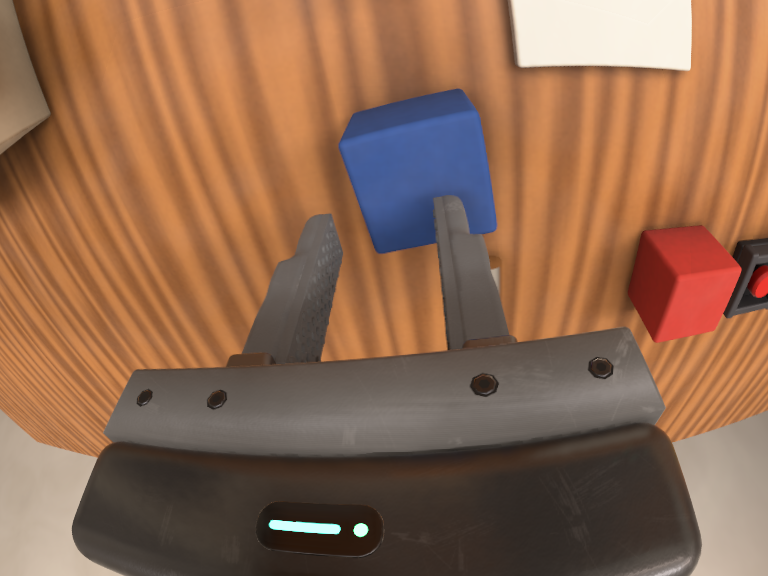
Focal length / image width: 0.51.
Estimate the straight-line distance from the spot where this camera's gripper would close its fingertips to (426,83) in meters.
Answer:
0.077

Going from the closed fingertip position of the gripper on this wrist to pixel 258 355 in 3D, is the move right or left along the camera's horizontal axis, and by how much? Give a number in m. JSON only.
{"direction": "left", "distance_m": 0.031}

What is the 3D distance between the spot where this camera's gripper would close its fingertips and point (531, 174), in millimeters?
96

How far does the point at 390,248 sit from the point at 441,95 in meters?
0.074

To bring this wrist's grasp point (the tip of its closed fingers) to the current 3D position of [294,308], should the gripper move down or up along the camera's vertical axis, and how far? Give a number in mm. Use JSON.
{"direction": "down", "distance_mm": 30}

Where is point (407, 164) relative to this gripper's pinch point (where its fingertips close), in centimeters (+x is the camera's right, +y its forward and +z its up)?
(0.8, -0.6, 2.4)

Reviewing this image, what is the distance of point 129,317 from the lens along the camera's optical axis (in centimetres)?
28.5

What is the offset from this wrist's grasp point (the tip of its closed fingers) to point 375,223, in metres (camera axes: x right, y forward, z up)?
(-0.004, 0.012, 0.003)

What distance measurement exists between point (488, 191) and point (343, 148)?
0.199ft

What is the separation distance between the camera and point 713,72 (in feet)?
0.454

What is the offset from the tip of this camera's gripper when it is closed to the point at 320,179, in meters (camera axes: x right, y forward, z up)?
(-0.035, 0.051, 0.034)

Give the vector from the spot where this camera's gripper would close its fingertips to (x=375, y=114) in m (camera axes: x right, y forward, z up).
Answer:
(-0.005, 0.009, 0.052)

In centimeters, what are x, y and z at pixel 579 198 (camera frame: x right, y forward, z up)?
(11.2, 20.0, 5.1)

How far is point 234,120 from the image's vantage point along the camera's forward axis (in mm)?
181

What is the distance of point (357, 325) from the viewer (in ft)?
0.899

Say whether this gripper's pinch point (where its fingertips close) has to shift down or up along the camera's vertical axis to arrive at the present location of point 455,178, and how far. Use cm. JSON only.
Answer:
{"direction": "up", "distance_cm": 1.9}

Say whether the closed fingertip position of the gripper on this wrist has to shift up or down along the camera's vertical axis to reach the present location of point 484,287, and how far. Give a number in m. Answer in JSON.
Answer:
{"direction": "down", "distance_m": 0.024}

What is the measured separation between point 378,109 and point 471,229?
7.0 cm

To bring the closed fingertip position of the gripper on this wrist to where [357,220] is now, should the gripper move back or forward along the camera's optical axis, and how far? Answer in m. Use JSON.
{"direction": "forward", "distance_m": 0.067}

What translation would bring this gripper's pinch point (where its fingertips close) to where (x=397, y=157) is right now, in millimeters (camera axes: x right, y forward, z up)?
(4, -8, 26)
